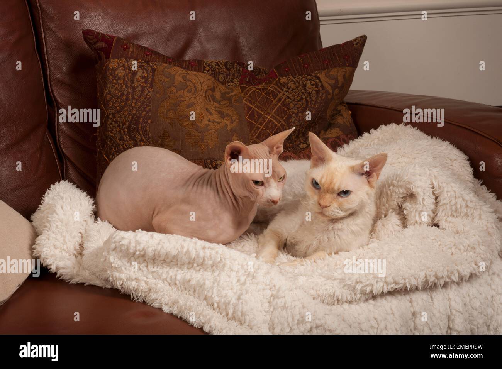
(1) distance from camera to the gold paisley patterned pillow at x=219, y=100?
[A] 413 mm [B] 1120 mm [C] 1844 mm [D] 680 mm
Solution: [B]
